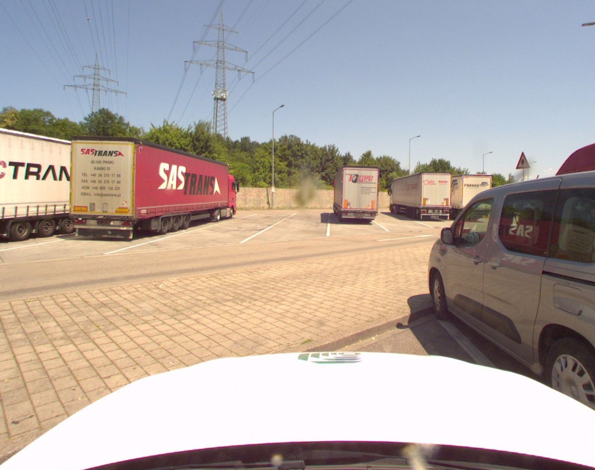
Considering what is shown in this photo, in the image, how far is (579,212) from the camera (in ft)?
8.88

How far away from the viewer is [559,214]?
8.78 feet

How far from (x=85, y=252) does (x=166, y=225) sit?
18.6ft

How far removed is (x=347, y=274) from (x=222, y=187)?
68.5 ft

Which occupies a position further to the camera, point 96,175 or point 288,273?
point 96,175

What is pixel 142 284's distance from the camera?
22.4 feet

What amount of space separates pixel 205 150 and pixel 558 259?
46.4 metres

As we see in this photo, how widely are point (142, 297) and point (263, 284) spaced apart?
189 centimetres

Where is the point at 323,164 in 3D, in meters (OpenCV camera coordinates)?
(4.12, -10.92, 59.80)

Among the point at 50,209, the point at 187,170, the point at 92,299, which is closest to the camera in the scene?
the point at 92,299

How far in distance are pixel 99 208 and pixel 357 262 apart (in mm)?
11248

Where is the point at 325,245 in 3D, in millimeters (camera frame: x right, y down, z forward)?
(1070, 352, 14513)

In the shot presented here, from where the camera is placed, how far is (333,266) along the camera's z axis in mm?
8807

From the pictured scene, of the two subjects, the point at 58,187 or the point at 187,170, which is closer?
the point at 58,187

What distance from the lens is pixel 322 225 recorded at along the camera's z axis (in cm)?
2549

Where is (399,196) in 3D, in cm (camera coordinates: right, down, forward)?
(1100, -413, 4073)

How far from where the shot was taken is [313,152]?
60.2 meters

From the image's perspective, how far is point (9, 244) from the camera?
14795 mm

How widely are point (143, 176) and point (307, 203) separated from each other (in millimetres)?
37850

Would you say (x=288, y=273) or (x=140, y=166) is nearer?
(x=288, y=273)

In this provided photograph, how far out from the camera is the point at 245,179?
4928 cm

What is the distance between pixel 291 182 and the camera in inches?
2123

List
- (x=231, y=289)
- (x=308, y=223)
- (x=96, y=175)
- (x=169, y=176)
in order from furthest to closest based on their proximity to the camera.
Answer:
(x=308, y=223), (x=169, y=176), (x=96, y=175), (x=231, y=289)
